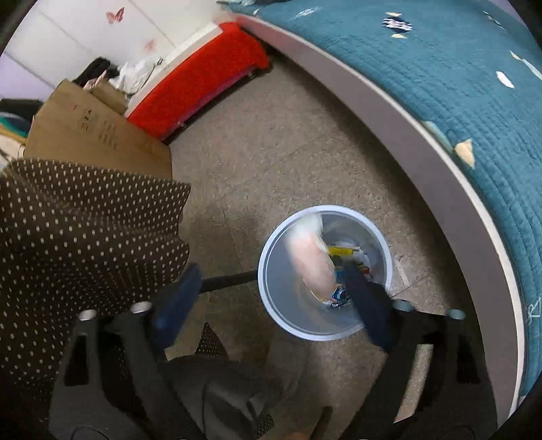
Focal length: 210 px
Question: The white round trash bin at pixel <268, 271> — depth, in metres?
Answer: Its depth is about 0.395 metres.

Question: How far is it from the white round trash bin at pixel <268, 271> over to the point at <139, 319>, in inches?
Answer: About 13.7 inches.

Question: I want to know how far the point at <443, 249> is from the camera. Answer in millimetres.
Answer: Maybe 446 millimetres.

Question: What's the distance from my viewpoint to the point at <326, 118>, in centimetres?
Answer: The depth is 74.3 centimetres.

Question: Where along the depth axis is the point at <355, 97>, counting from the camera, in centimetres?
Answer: Close to 33.6 centimetres.

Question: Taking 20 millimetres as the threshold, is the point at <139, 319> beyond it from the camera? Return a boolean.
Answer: true

